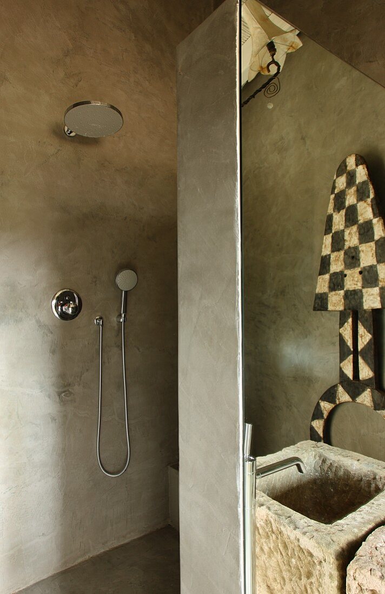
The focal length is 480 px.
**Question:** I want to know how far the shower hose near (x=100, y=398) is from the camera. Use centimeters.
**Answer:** The shower hose near (x=100, y=398) sits about 215 cm away.

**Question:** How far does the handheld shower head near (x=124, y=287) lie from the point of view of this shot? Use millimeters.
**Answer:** 2156 mm from the camera.

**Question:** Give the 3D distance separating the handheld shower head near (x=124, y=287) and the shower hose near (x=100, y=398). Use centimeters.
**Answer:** About 51 cm.

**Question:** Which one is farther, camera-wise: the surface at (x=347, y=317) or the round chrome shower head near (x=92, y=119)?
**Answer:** That would be the round chrome shower head near (x=92, y=119).

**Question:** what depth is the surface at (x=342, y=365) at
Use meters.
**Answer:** 1.29 m or so.

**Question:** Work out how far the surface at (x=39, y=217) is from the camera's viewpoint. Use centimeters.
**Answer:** The depth is 201 cm.

